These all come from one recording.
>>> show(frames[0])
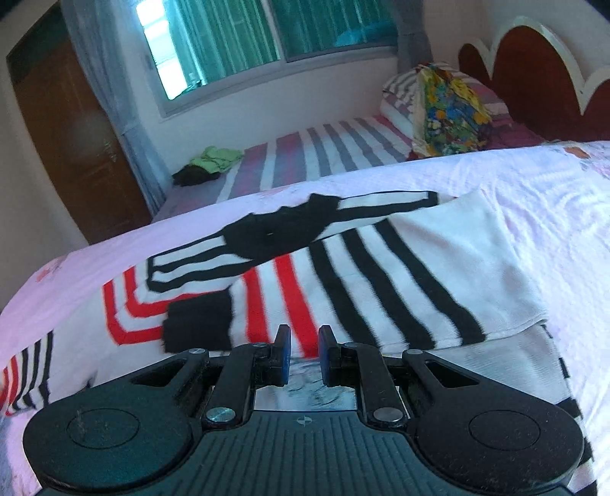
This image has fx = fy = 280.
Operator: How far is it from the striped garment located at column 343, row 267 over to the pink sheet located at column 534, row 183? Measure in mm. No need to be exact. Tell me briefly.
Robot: Around 304 millimetres.
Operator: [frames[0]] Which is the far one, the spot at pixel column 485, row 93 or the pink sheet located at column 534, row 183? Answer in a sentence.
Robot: That would be the spot at pixel column 485, row 93.
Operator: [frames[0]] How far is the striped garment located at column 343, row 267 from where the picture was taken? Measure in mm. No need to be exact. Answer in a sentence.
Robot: I'd estimate 257 millimetres.
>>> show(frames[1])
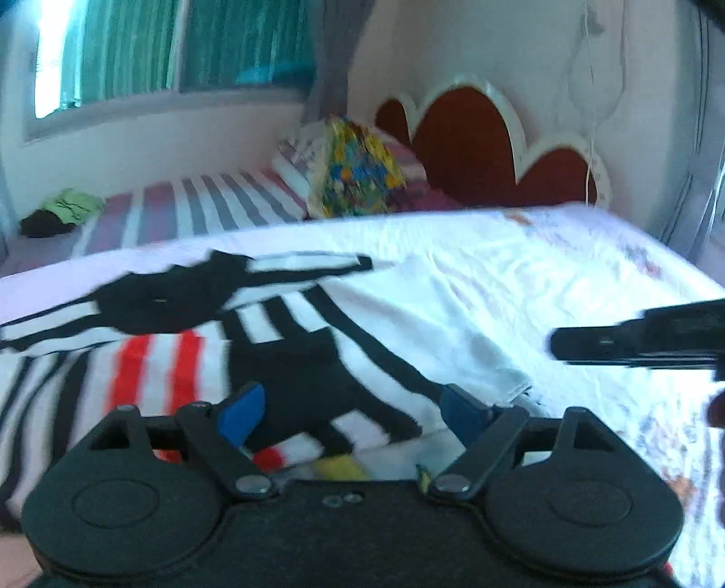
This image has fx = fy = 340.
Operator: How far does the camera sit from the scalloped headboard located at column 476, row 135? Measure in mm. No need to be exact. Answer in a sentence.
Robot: It's about 1202 millimetres away.
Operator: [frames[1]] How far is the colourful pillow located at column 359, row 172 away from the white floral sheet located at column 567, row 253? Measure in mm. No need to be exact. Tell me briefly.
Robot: Roughly 892 millimetres.
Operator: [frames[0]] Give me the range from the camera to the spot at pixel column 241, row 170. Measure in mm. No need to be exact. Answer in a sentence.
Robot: That's 1302 millimetres.
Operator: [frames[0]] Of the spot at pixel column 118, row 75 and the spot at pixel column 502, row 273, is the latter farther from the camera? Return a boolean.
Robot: false
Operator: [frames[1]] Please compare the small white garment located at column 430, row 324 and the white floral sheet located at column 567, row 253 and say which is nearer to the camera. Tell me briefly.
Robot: Going with the small white garment.
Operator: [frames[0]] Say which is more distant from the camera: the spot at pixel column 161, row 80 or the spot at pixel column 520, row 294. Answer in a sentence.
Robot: I think the spot at pixel column 161, row 80.
